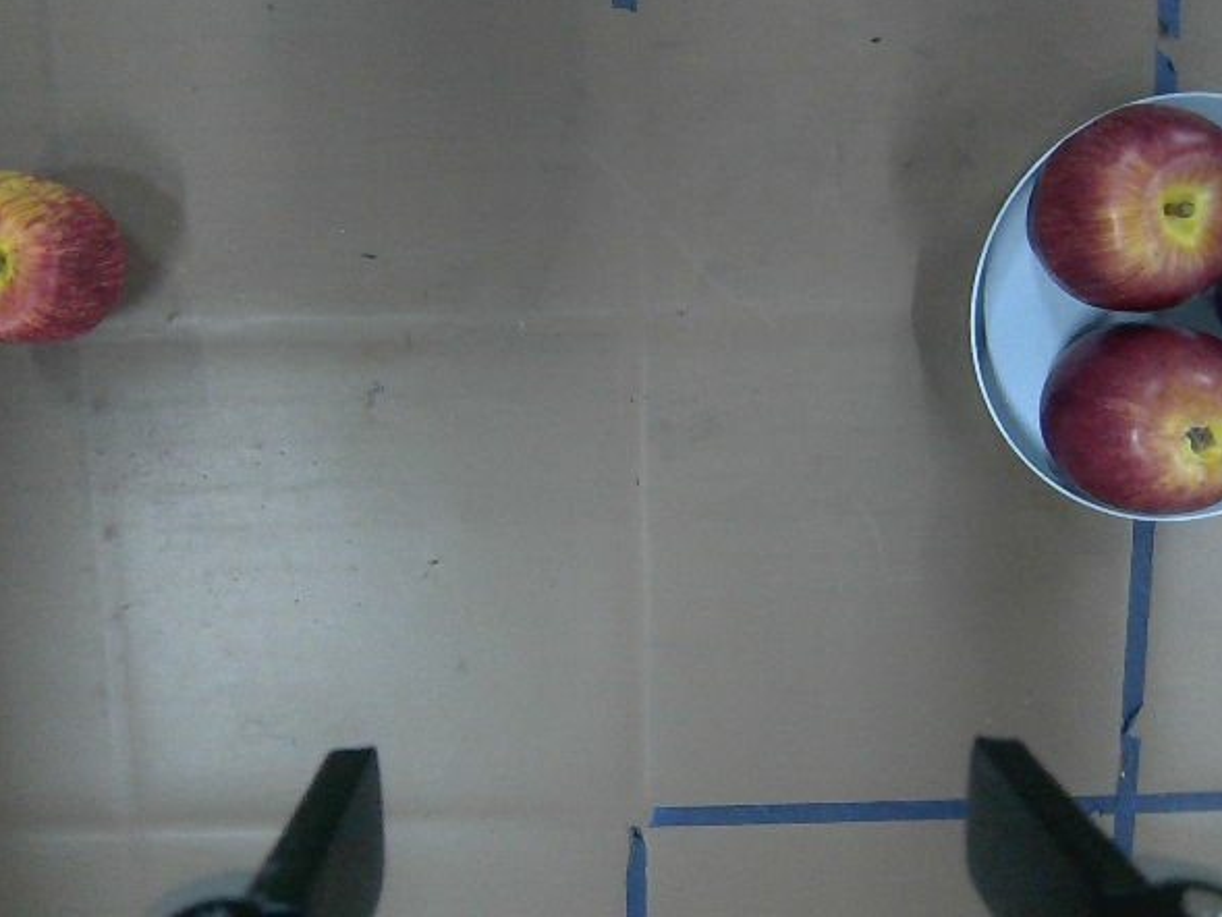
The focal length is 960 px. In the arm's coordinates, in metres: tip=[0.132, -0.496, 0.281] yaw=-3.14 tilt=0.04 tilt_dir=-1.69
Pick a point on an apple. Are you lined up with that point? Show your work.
Apple: at (28, 258)
Spot straight below the gripper: (622, 502)
Gap right in the image ~ -0.228 m
Gap up in the image ~ 0.110 m
Image right, in the arm's axes = (cos(yaw), sin(yaw)) = (cos(-3.14), sin(-3.14)) = (-1.000, -0.002)
Image up, in the arm's axes = (-sin(yaw), cos(yaw)) = (0.002, -1.000)
Move = gap right * image right + gap up * image up = -0.228 * (-1.000, -0.002) + 0.110 * (0.002, -1.000) = (0.228, -0.110) m
Goal = tip + move = (0.132, -0.496) + (0.228, -0.110) = (0.360, -0.606) m
Length of the move = sqrt(0.228**2 + (-0.110)**2) = 0.253 m
Lined up (within 0.02 m)? 0.253 >= 0.02, so no
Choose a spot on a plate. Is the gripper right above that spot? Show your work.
Plate: at (1023, 316)
Spot straight below the gripper: (622, 502)
Gap right in the image ~ 0.179 m
Gap up in the image ~ 0.081 m
Image right, in the arm's axes = (cos(yaw), sin(yaw)) = (cos(-3.14), sin(-3.14)) = (-1.000, -0.002)
Image up, in the arm's axes = (-sin(yaw), cos(yaw)) = (0.002, -1.000)
Move = gap right * image right + gap up * image up = 0.179 * (-1.000, -0.002) + 0.081 * (0.002, -1.000) = (-0.179, -0.081) m
Goal = tip + move = (0.132, -0.496) + (-0.179, -0.081) = (-0.047, -0.577) m
Length of the move = sqrt((-0.179)**2 + (-0.081)**2) = 0.196 m
Lined up (within 0.02 m)? 0.196 >= 0.02, so no
